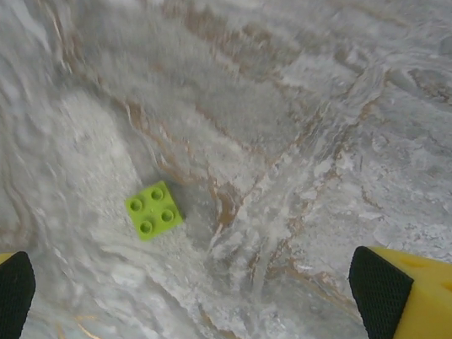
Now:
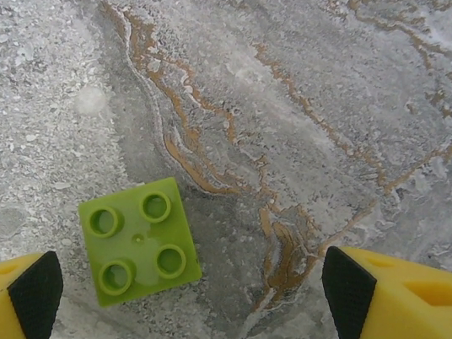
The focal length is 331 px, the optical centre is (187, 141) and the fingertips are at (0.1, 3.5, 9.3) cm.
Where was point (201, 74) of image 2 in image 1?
[169, 125]
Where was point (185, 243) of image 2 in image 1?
[172, 208]
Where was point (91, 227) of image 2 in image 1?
[131, 209]
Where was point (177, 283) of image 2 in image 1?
[172, 226]
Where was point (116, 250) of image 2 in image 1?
[143, 217]
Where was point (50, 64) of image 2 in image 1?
[93, 135]
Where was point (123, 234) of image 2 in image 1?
[145, 209]
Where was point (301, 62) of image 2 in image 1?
[219, 108]
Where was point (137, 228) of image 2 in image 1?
[150, 206]
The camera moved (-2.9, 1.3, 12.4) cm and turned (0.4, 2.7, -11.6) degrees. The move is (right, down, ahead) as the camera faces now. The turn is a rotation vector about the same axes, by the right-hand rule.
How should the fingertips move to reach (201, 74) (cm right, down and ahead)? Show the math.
Match in image 1: (169, 125)
Lens distortion: small
Corrected for the turn = (169, 125) rotated by (-0.4, -2.7, 11.6) degrees = (157, 122)
Disparity in y = 122 - 74 = 48 px
Pixels from centre = 122 - 141 = -19 px
Depth = (focal length * move down - pixels from centre * move ahead) / disparity = (331 * 1.3 - (-19) * 12.4) / 48 = (430.3 - (-235.6)) / 48 = 665.9 / 48 = 13.9 cm
Right of the camera = (x - centre x) * depth / focal length = (201 - 187) * 13.9 / 331 = 0.6 cm
Down from the camera = (y - centre y) * depth / focal length = (74 - 141) * 13.9 / 331 = -2.8 cm
From the fingertips = (right, down, depth) - fingertips = (0.6, -2.8, 13.9) - (0.1, 3.5, 9.3) = (0.5, -6.3, 4.6) cm
Would the fingertips close on that exact spot? no
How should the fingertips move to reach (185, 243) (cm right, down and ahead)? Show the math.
Match in image 1: (172, 208)
Lens distortion: small
Corrected for the turn = (172, 208) rotated by (-0.4, -2.7, 11.6) degrees = (143, 205)
Disparity in x = 143 - 185 = -42 px
Pixels from centre = 143 - 187 = -44 px
Depth = (focal length * move right - pixels from centre * move ahead) / disparity = (331 * (-2.9) - (-44) * 12.4) / (-42) = (-959.9 - (-545.6)) / (-42) = -414.3 / (-42) = 9.9 cm
Right of the camera = (x - centre x) * depth / focal length = (185 - 187) * 9.9 / 331 = -0.1 cm
Down from the camera = (y - centre y) * depth / focal length = (243 - 141) * 9.9 / 331 = 3.1 cm
From the fingertips = (right, down, depth) - fingertips = (-0.1, 3.1, 9.9) - (0.1, 3.5, 9.3) = (-0.2, -0.4, 0.6) cm
Would the fingertips close on that exact spot? maybe
